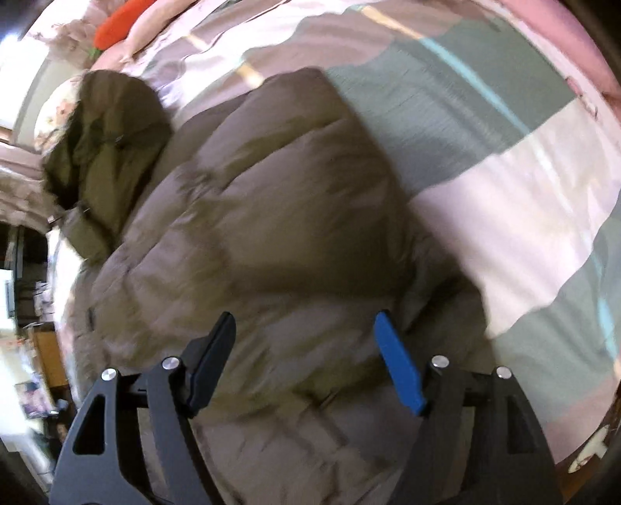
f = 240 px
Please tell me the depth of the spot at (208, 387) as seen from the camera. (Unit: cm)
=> Around 7.4 cm.
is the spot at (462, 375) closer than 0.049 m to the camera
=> no
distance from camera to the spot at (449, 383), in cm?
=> The camera is 6.1 cm from the spot at (449, 383).
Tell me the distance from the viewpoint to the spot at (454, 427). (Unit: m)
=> Depth: 0.043 m.
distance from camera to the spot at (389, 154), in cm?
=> Close to 15.3 cm.
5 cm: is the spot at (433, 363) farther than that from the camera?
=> yes
